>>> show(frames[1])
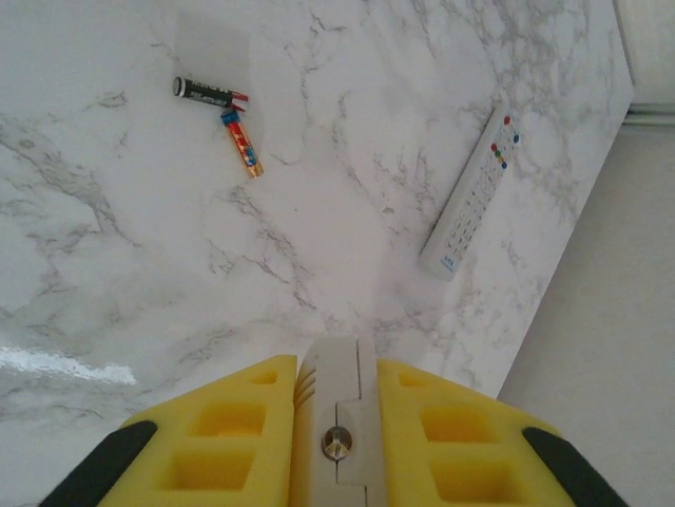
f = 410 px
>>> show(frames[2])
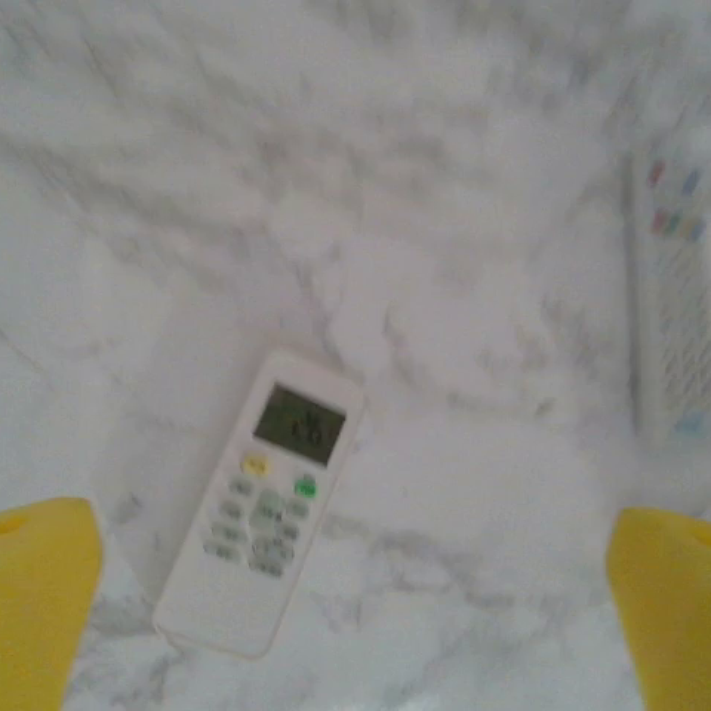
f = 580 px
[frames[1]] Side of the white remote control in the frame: right.
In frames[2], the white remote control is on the left.
